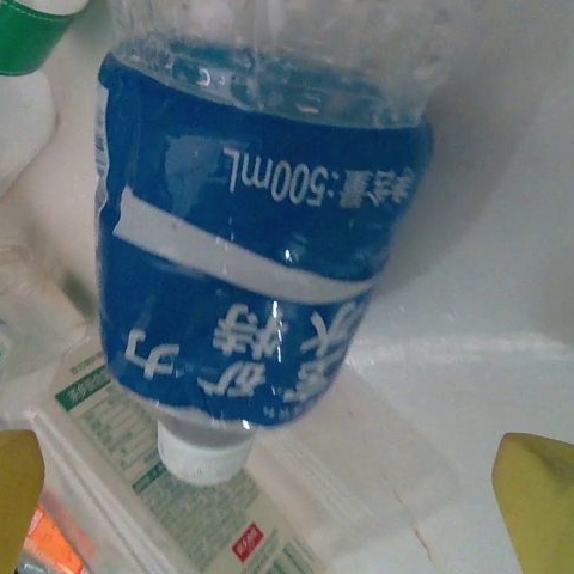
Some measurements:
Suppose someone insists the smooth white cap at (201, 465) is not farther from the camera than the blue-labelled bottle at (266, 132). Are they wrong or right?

wrong

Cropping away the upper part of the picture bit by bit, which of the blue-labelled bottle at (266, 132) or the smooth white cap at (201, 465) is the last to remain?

the smooth white cap

